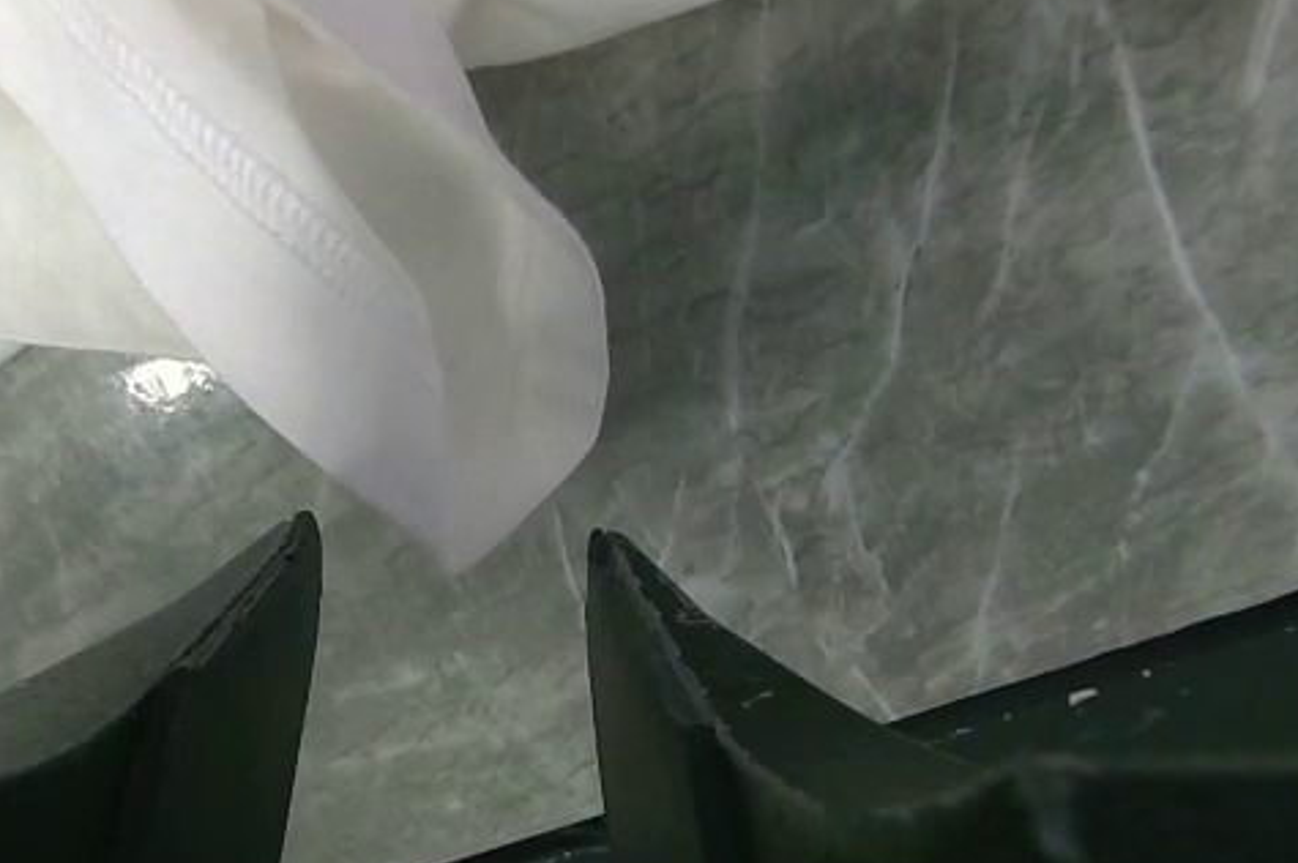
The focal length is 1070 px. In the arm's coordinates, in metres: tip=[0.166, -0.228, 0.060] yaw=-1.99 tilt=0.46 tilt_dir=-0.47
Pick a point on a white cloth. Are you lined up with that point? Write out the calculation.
White cloth: pixel (64, 53)
Where the gripper would land: (452, 528)
Offset right in the image ≈ -0.046 m
Offset up in the image ≈ 0.065 m
Image right, in the arm's axes = (cos(yaw), sin(yaw)) = (cos(-1.99), sin(-1.99)) = (-0.407, -0.913)
Image up, in the arm's axes = (-sin(yaw), cos(yaw)) = (0.913, -0.407)
Move = offset right × image right + offset up × image up = -0.046 × (-0.407, -0.913) + 0.065 × (0.913, -0.407) = (0.078, 0.016) m
Goal = tip + move = (0.166, -0.228) + (0.078, 0.016) = (0.244, -0.212) m
Length of the move = √(0.078² + 0.016²) = 0.080 m
Lined up (within 0.02 m)? 0.080 ≥ 0.02, so no
